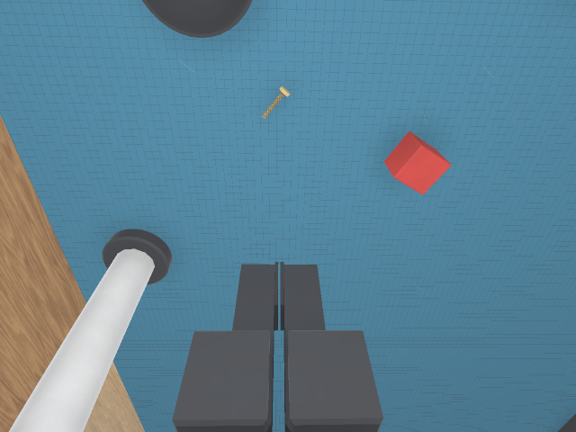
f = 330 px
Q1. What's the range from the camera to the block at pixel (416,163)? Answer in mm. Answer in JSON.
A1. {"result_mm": 359}

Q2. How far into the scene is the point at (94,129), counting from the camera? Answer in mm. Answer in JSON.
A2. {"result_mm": 378}

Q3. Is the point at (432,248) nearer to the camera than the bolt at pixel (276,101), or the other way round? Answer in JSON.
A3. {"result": "bolt at pixel (276,101)"}

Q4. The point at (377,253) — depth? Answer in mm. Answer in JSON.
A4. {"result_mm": 487}

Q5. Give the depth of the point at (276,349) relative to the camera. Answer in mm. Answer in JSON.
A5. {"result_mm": 611}

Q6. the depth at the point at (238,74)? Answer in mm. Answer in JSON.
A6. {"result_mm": 348}

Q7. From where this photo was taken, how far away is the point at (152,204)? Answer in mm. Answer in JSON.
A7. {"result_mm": 435}

